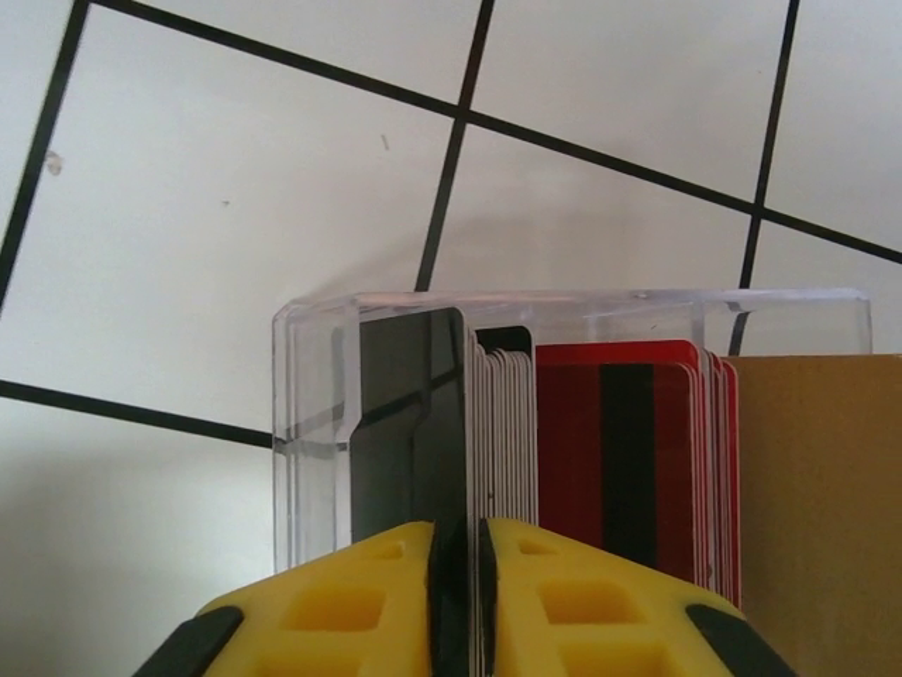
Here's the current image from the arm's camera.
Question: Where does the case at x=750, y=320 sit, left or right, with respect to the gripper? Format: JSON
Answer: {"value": "right"}

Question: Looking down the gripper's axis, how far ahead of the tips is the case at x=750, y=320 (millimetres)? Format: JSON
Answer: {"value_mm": 91}

